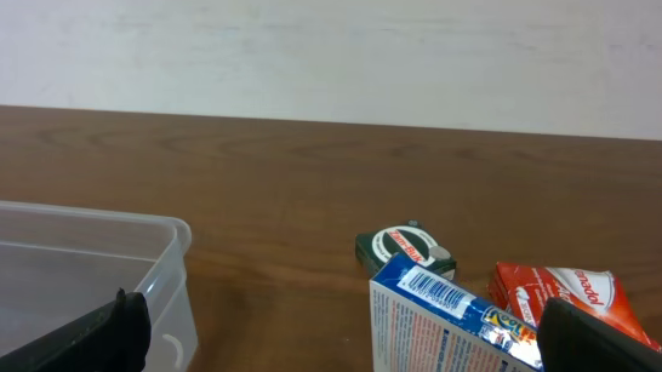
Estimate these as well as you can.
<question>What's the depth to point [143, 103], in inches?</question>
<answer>25.5 in</answer>
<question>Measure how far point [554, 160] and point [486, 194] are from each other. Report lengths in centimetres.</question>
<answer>14.1 cm</answer>
